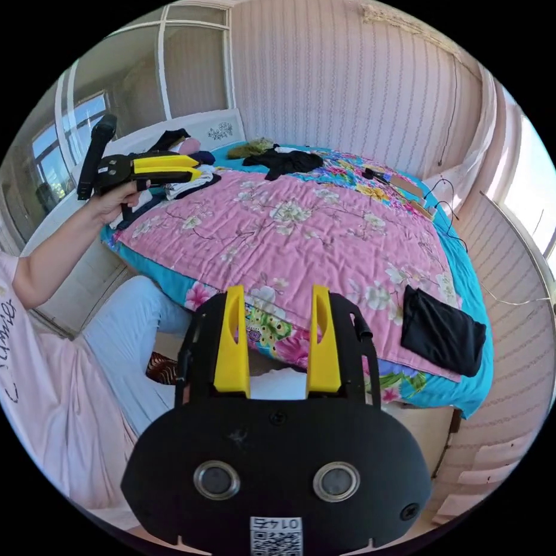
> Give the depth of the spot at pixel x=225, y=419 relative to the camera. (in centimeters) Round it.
4
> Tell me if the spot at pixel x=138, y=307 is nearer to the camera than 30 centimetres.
nope
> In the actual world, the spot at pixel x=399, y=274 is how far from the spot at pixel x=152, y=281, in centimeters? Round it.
89
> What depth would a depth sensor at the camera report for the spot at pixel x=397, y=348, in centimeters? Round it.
34
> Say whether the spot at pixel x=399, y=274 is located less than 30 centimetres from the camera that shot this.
nope
